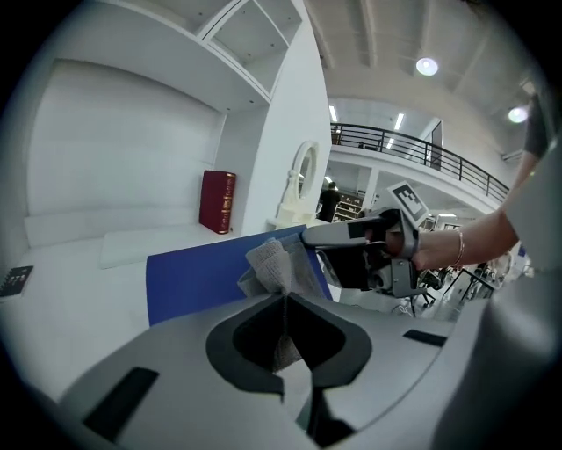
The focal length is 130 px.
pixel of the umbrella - Not in view.
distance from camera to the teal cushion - No teal cushion in this image.
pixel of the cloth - (x=278, y=265)
